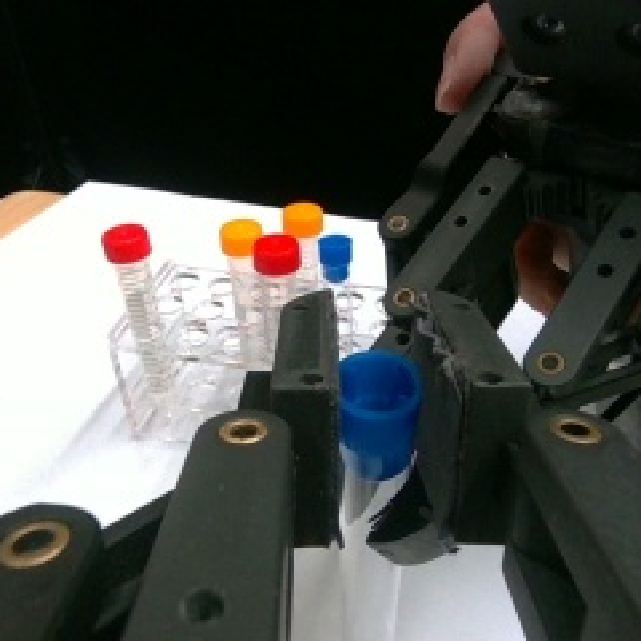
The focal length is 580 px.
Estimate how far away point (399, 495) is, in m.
0.093
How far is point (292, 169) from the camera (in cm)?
113.3
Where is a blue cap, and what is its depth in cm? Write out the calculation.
Position in the image: (380, 388)
Opposite edges: (380, 351), (380, 479)
Apparent span = 479 - 351 = 128 px
Actual span ≈ 2.0 cm
Depth = focal length * actual span / apparent span = 580 * 2.0 / 128 = 9.1 cm
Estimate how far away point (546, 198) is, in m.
0.150
